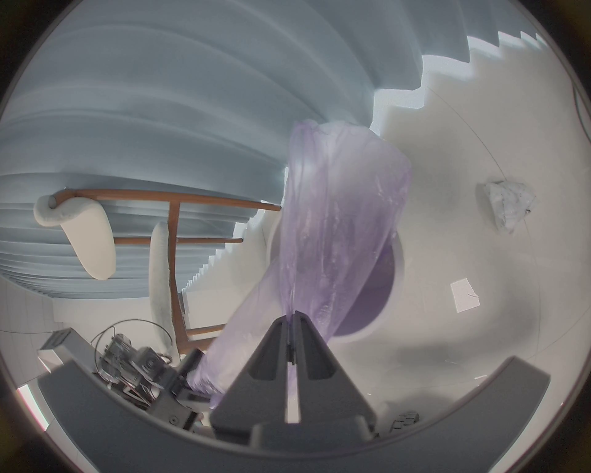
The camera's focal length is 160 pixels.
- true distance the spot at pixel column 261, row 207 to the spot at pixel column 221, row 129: 0.30 m.
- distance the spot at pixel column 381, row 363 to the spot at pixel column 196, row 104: 0.72 m.
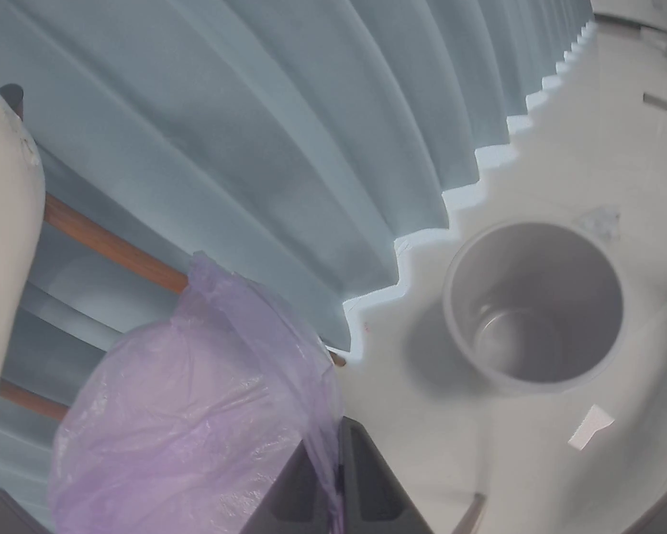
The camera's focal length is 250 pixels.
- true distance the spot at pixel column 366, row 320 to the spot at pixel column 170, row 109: 0.59 m.
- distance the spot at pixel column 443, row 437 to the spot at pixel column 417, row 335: 0.22 m.
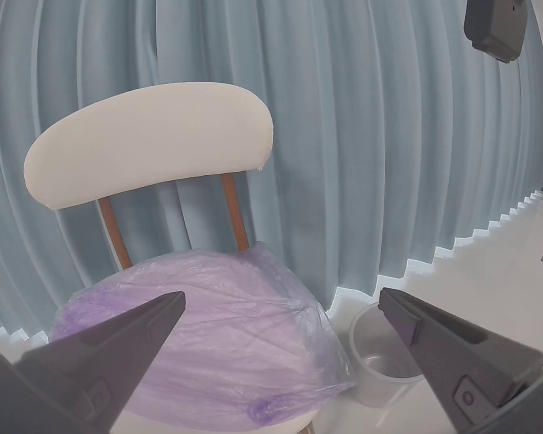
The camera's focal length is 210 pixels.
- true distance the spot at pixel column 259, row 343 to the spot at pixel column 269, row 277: 0.11 m.
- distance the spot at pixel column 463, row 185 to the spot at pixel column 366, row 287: 0.64 m.
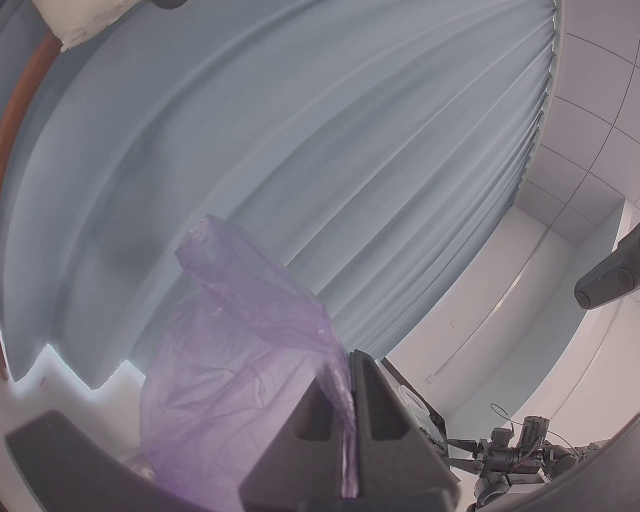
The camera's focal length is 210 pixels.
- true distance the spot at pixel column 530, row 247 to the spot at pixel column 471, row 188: 2.02 m.
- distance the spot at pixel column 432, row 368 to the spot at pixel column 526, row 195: 2.33 m.
